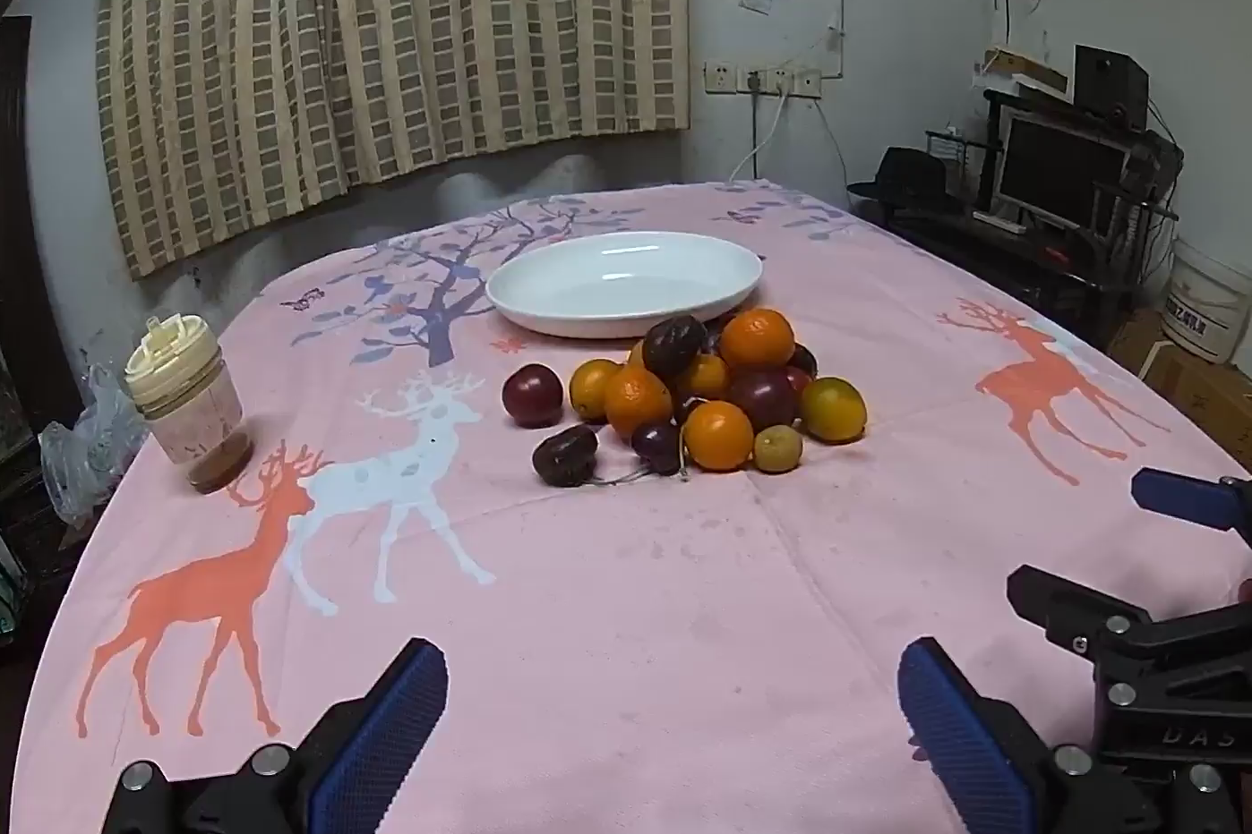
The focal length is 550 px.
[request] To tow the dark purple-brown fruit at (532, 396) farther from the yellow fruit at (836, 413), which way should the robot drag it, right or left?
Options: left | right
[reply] left
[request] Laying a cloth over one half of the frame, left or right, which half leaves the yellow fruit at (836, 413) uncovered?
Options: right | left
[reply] left
